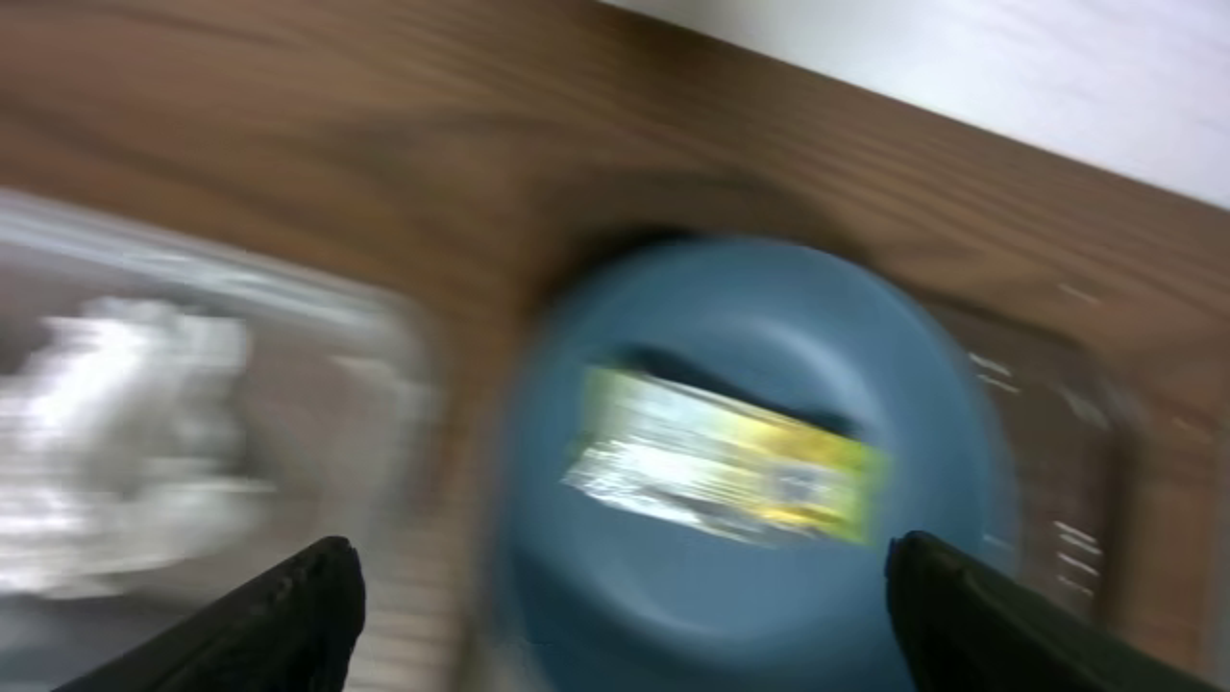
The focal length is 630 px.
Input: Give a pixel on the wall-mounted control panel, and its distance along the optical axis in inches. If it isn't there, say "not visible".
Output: not visible
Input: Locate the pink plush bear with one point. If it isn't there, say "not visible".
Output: not visible
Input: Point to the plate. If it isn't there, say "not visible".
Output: (771, 558)
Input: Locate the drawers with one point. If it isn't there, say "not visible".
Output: not visible
